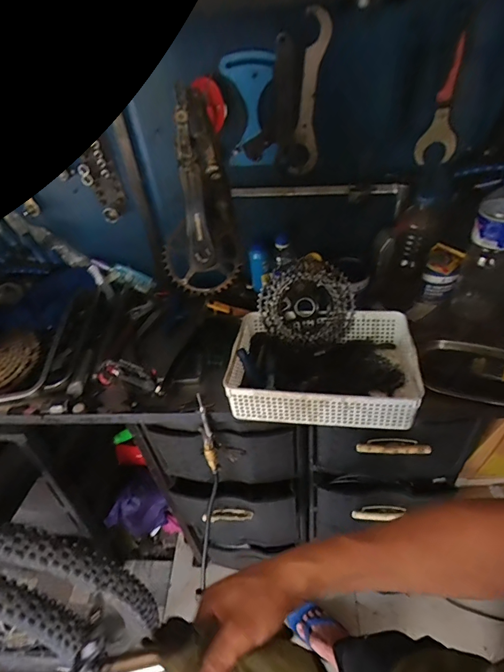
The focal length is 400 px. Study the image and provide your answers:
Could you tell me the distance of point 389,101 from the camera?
767mm

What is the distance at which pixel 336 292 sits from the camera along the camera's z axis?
2.683 feet

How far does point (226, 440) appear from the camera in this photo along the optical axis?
2.677ft

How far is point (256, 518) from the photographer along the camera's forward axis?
997 mm

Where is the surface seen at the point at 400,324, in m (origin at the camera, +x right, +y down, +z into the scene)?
(0.303, -0.024, 0.824)

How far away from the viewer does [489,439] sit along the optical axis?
830mm

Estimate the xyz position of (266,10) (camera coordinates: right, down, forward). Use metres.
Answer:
(0.024, -0.540, 0.676)

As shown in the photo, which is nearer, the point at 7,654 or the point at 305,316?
the point at 305,316

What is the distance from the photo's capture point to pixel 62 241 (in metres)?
0.993

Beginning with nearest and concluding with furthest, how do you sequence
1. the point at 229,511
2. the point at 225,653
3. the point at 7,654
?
the point at 225,653 → the point at 229,511 → the point at 7,654

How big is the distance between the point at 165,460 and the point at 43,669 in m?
0.736

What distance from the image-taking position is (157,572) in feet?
4.494

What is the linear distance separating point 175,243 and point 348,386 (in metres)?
0.417

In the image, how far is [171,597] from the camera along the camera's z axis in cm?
128.9

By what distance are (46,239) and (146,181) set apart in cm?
30.1

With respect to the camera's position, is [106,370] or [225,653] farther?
[106,370]

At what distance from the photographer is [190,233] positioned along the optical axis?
0.683 metres

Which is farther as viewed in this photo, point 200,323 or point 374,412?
point 200,323

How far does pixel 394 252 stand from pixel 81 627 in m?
1.068

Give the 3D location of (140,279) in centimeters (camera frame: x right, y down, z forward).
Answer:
(-29.0, -14.5, 104.4)

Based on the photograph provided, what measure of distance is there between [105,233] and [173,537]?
1.085 metres

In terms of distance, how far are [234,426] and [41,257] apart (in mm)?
602

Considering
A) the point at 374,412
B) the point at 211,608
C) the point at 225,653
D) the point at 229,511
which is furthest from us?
the point at 229,511
